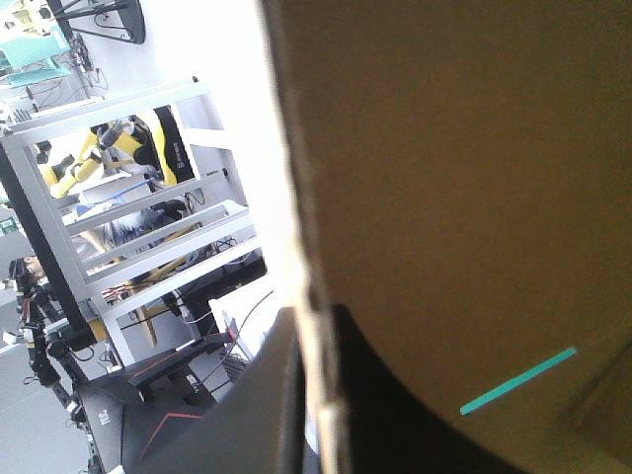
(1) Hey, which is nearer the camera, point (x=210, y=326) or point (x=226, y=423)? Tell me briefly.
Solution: Point (x=226, y=423), by the look of it.
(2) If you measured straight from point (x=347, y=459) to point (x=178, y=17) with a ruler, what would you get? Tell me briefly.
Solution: ~3.3 metres
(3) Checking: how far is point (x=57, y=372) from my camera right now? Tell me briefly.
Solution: That's 2.0 metres.
